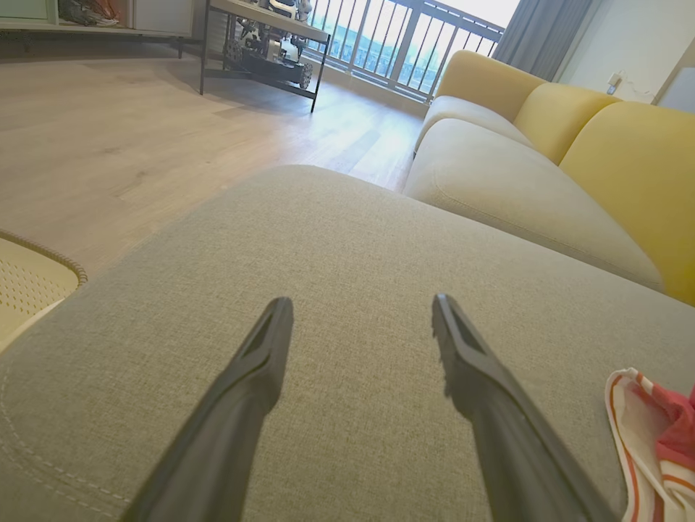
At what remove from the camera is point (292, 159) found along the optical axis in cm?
158.1

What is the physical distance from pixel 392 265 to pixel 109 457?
24.6cm

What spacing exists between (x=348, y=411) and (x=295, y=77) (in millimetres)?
3014

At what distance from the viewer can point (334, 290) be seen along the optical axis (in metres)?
0.283

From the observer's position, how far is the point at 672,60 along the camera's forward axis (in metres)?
1.542

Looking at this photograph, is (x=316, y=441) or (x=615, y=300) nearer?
(x=316, y=441)

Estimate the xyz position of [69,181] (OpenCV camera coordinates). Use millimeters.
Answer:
(-736, -210, 952)

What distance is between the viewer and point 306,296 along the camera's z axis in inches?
10.55

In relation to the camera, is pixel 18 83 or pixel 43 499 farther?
pixel 18 83

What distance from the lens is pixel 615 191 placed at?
108.1 cm

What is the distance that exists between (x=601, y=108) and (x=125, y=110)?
6.602 ft

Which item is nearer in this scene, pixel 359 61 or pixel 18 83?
pixel 18 83

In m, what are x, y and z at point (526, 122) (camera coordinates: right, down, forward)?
(1.171, -0.902, 2.292)

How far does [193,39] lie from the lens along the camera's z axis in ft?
8.628

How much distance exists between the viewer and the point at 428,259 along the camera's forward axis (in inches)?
14.14

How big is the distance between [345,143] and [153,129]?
98.3 cm

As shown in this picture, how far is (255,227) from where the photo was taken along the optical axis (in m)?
0.340

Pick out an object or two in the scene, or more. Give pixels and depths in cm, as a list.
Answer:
- balcony railing [403, 43]: 359.1 cm
